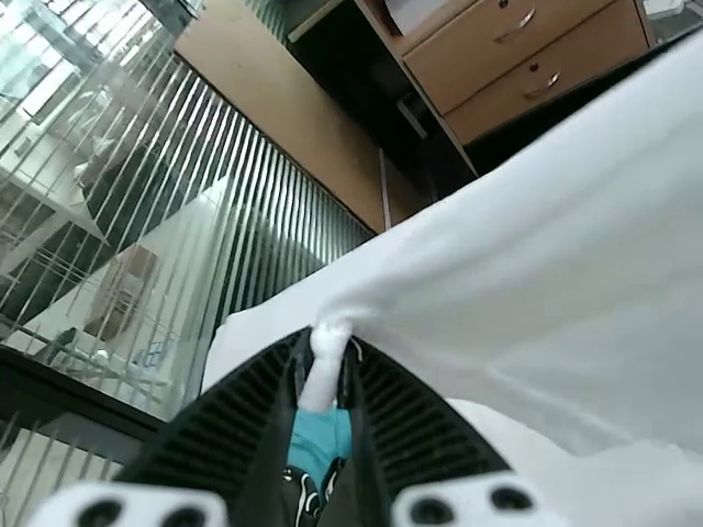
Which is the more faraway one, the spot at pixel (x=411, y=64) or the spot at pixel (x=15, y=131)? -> Between the spot at pixel (x=411, y=64) and the spot at pixel (x=15, y=131), the more distant from the lens is the spot at pixel (x=411, y=64).
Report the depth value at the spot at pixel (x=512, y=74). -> The range from the camera to the spot at pixel (x=512, y=74) is 134 centimetres.
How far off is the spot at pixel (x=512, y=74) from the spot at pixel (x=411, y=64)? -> As the crow flies, the spot at pixel (x=411, y=64) to the spot at pixel (x=512, y=74) is 27 centimetres.
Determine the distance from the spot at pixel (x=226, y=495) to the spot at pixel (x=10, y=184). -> Measured in 3D, the distance from the spot at pixel (x=226, y=495) to the spot at pixel (x=10, y=184) is 86 centimetres.
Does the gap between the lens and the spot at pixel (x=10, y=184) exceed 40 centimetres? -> Yep
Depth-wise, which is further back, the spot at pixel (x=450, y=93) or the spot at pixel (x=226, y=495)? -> From the camera's viewpoint, the farther of the spot at pixel (x=450, y=93) and the spot at pixel (x=226, y=495) is the spot at pixel (x=450, y=93).
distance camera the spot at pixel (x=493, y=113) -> The spot at pixel (x=493, y=113) is at a depth of 143 centimetres.
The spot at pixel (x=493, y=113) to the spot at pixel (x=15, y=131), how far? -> The 3D distance between the spot at pixel (x=493, y=113) and the spot at pixel (x=15, y=131) comes to 116 centimetres.
